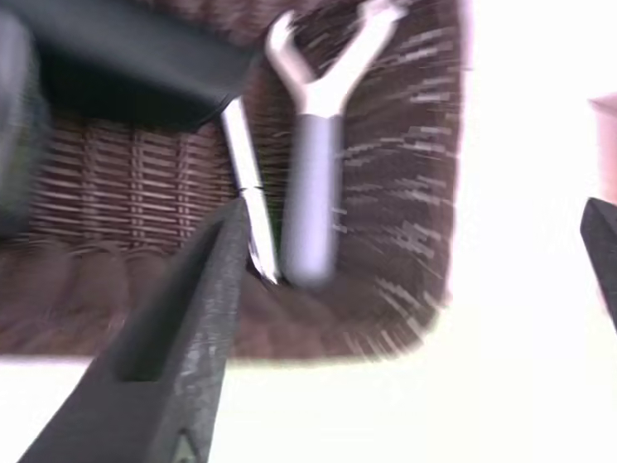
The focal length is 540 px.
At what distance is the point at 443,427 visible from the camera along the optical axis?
0.338m

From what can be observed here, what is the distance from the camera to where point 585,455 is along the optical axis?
37.2 centimetres

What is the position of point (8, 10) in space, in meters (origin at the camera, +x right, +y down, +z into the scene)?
(-0.111, -0.083, 0.212)

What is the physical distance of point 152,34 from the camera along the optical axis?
231mm

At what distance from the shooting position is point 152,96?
244mm

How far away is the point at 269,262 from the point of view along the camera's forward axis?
303mm

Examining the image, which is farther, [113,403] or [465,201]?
[465,201]

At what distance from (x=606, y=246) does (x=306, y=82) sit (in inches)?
9.29

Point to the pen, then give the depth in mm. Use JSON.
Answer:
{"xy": [248, 171], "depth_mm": 307}

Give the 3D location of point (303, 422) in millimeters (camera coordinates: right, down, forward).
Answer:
(-2, 110, 309)

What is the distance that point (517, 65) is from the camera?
0.384m

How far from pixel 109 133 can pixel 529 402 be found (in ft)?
1.044

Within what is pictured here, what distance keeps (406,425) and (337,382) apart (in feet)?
0.181

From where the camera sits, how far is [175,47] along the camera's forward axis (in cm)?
23.4

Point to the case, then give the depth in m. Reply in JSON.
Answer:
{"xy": [92, 42], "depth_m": 0.223}

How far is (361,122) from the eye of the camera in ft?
0.974

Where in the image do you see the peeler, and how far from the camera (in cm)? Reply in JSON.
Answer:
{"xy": [311, 182], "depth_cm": 29.8}

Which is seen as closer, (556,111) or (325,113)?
(325,113)

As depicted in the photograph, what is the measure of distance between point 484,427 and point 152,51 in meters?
0.300

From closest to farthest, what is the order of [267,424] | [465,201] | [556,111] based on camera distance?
[267,424]
[465,201]
[556,111]
